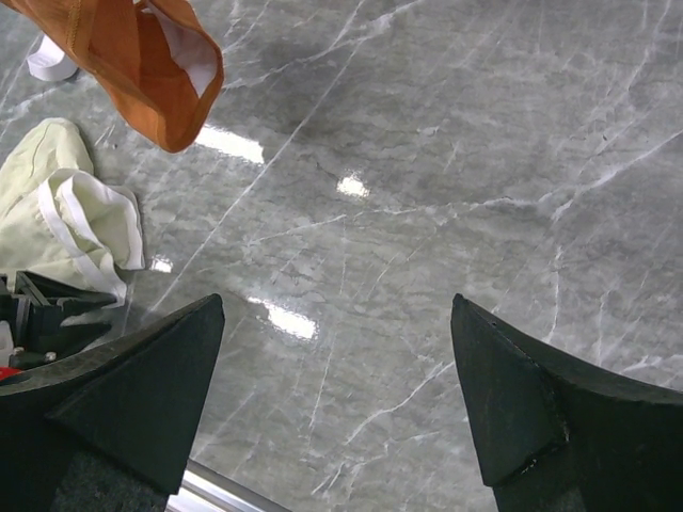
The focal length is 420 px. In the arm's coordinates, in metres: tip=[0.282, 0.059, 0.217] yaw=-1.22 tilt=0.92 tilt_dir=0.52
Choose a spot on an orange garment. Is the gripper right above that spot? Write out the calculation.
Orange garment: pixel (174, 72)
Where the gripper would land: (401, 281)
Error right in the picture ≈ -0.143 m
Error up in the picture ≈ 0.146 m
Picture right, in the arm's axes = (cos(yaw), sin(yaw)) = (cos(-1.22), sin(-1.22)) = (0.344, -0.939)
Picture up, in the arm's axes = (-sin(yaw), cos(yaw)) = (0.939, 0.344)
Move = error right × picture right + error up × picture up = -0.143 × (0.344, -0.939) + 0.146 × (0.939, 0.344) = (0.088, 0.185) m
New position = tip + move = (0.282, 0.059) + (0.088, 0.185) = (0.370, 0.244) m
Length of the move = √(0.088² + 0.185²) = 0.205 m
Lined up (within 0.02 m)? 0.205 ≥ 0.02, so no
